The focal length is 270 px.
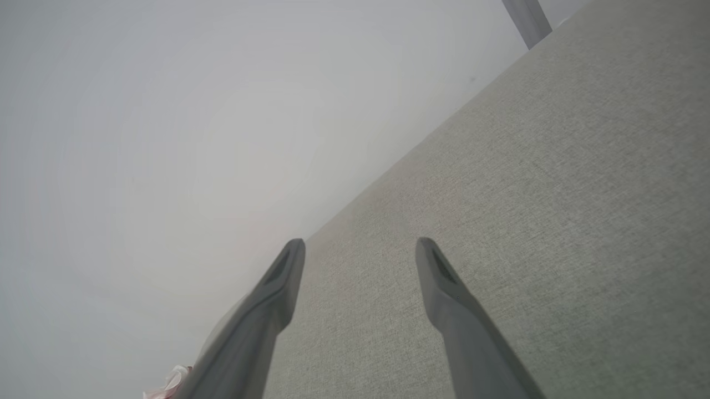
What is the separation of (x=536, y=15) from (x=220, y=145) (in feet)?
2.12

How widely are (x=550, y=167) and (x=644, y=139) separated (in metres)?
0.06

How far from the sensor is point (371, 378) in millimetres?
221

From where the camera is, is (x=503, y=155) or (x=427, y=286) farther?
(x=503, y=155)

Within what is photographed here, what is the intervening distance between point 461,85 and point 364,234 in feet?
1.21

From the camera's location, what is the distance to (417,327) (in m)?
0.21

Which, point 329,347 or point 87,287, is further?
point 87,287

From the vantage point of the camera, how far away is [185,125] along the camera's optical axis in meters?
0.55

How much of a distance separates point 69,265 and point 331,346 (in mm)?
800

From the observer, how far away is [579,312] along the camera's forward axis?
14.4 centimetres

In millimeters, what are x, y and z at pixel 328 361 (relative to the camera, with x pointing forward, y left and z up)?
(270, 25, -163)

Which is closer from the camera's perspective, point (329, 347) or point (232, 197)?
point (329, 347)

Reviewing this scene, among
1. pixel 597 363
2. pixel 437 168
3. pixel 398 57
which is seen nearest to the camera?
pixel 597 363

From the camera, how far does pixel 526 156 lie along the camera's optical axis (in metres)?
0.23

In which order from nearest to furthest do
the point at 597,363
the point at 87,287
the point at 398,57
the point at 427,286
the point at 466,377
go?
the point at 466,377 < the point at 427,286 < the point at 597,363 < the point at 398,57 < the point at 87,287

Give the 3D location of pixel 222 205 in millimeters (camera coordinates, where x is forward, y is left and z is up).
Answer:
(631, 304, -19)

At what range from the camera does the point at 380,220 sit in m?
0.35

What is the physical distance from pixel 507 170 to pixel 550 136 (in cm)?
4.2

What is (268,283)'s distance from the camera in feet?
0.27

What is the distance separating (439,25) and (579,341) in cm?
50.9

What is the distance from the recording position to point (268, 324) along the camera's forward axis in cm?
7.4

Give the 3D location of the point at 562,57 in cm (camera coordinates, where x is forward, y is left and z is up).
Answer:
(26.9, -21.2, 14.3)

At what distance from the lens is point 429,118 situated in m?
0.55
